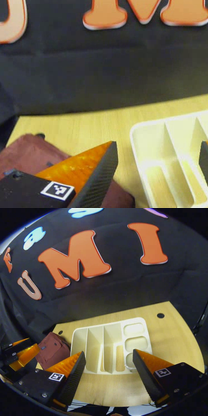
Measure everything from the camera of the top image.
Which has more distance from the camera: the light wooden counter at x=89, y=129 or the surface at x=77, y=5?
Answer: the light wooden counter at x=89, y=129
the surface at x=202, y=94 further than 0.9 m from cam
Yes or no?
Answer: no
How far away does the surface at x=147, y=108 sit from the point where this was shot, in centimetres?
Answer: 66.0 cm
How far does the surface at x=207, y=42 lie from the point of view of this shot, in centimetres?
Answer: 45.6 cm
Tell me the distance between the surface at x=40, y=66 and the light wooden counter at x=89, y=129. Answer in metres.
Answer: 0.292 m
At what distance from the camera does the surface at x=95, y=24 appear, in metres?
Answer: 0.428 m
